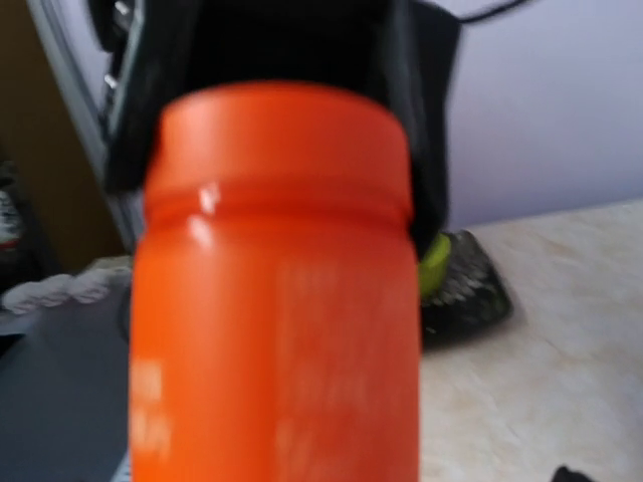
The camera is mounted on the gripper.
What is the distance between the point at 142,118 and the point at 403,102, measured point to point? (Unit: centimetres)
about 6.1 cm

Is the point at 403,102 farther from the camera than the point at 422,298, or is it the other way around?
the point at 422,298

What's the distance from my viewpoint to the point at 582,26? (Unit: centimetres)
about 57.8 cm

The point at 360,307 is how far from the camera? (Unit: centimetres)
about 7.4 cm

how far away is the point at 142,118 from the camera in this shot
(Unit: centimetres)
about 8.1 cm

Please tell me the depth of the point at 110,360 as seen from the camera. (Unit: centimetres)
about 59.3 cm

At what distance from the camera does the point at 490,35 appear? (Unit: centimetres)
about 60.2 cm

